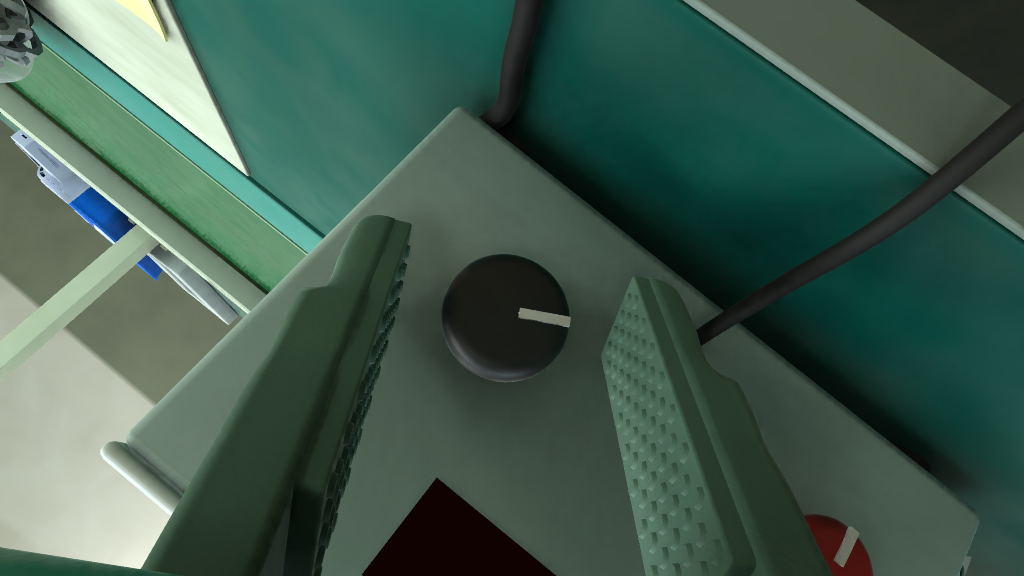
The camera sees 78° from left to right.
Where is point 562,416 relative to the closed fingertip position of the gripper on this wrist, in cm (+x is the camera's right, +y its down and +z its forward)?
(1.2, 3.4, 0.2)

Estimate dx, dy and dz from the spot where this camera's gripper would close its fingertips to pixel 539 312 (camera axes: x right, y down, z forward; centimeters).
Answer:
(0.6, 0.9, -1.2)

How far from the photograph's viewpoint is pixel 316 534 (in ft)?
0.237

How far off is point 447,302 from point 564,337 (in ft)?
0.085

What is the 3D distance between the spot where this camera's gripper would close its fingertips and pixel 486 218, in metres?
0.020

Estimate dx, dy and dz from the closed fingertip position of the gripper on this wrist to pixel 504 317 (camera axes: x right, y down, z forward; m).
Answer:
(-0.002, 0.010, -0.013)

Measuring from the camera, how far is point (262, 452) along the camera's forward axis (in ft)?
0.227

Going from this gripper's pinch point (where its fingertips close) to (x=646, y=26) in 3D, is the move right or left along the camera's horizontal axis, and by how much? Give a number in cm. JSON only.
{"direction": "right", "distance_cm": 2.5}

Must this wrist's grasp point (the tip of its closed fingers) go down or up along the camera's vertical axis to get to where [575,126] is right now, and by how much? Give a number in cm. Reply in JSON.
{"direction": "up", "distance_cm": 3.6}

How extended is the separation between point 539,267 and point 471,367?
0.087 ft

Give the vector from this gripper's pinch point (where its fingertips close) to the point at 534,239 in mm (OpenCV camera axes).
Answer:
(6, -8, 14)

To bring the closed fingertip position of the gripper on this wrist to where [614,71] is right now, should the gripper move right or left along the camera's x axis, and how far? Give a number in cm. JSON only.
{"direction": "right", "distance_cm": 2.2}

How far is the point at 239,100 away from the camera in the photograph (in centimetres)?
30.2

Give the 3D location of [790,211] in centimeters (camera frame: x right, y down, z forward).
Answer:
(5.8, -1.6, 13.3)

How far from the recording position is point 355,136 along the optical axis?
248 millimetres

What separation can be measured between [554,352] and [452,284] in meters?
0.026

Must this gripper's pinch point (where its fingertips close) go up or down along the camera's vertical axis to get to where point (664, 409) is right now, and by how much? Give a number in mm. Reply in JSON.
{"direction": "down", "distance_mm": 24}

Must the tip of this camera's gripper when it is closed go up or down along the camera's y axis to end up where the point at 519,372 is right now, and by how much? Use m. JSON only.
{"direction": "down", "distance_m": 0.022}

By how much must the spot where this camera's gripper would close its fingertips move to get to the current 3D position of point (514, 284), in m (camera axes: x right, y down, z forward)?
(0.001, 0.003, -0.010)

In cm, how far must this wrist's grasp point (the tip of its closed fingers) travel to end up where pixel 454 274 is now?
1.6
